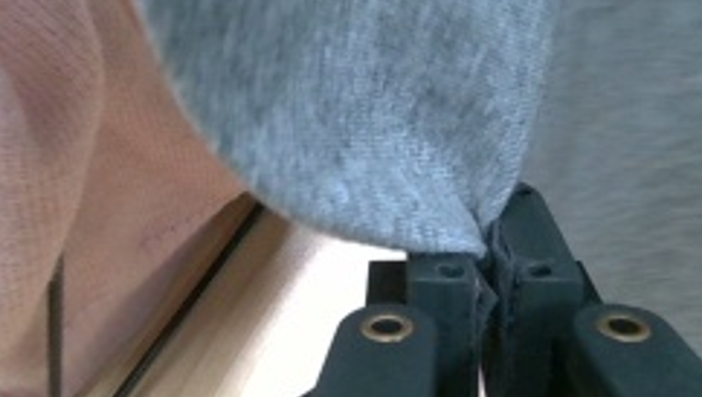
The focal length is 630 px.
Report the depth value at the surface at 691,189.
A: 4.8 inches
B: 2.4 inches

A

Camera distance of the surface at 587,357?
A: 1.5 inches
B: 2.5 inches

B

For this image, determine the depth of the surface at 221,381.
A: 2.0 inches
B: 8.5 inches
C: 4.1 inches
D: 1.0 inches

B

What's the z-distance of the surface at 337,108 from the camera?
A: 1.9 inches
B: 3.3 inches

B

What's the depth to the surface at 465,117?
A: 3.5 inches
B: 12.2 inches
C: 6.5 inches
D: 1.9 inches

A

What's the 3D distance the surface at 587,357 to the surface at 88,39?
A: 15.0 inches
B: 5.7 inches
C: 9.3 inches
D: 3.6 inches

D

Depth of the surface at 143,381 from the viewer?
A: 16.8 inches
B: 4.3 inches
C: 33.4 inches
D: 8.5 inches

D

